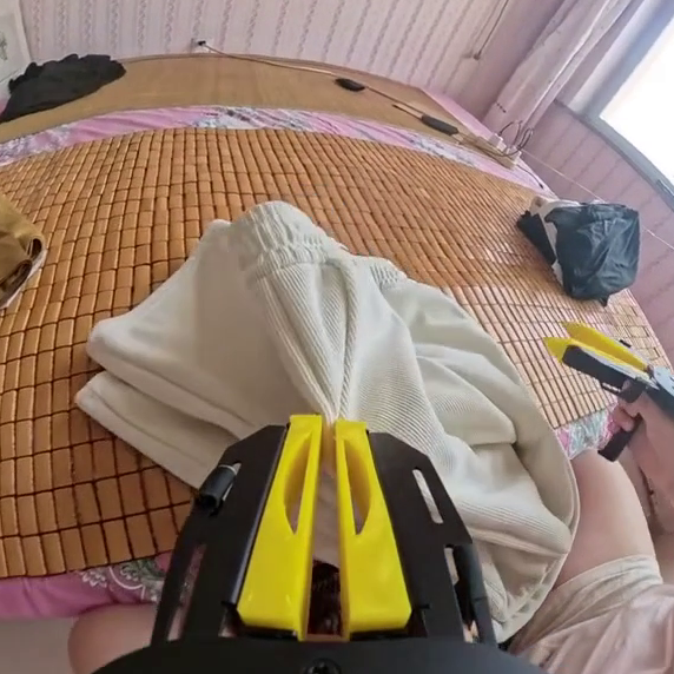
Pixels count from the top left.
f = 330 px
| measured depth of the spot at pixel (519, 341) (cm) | 52.3 |
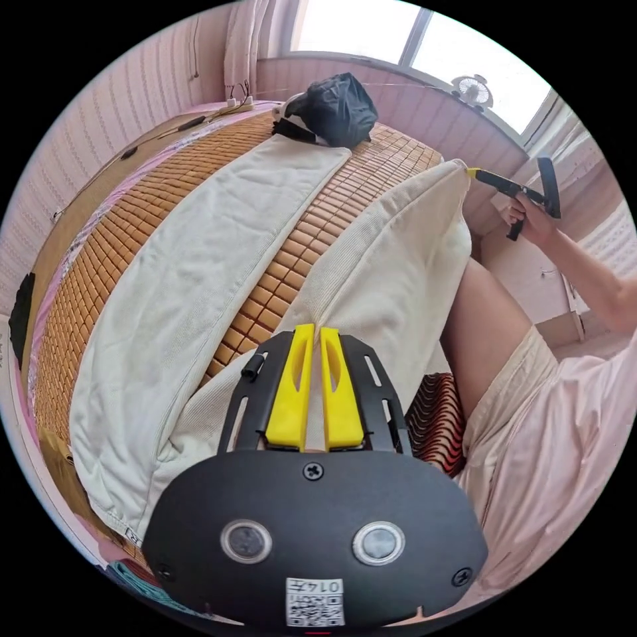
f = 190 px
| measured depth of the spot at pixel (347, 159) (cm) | 37.0 |
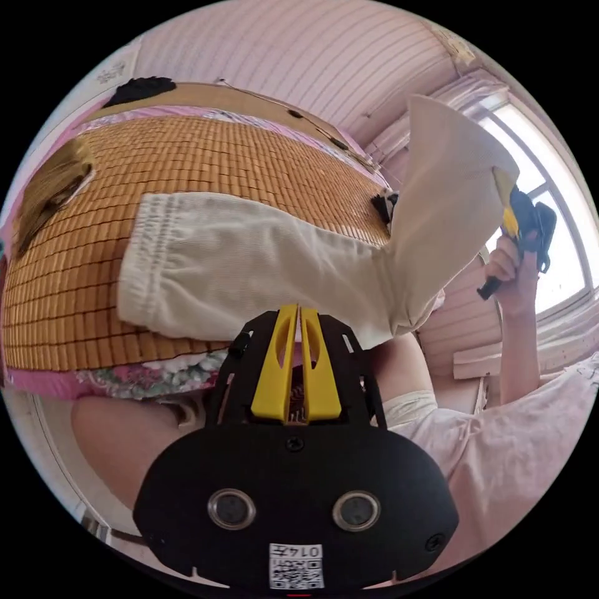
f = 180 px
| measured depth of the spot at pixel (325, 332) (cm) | 9.7 |
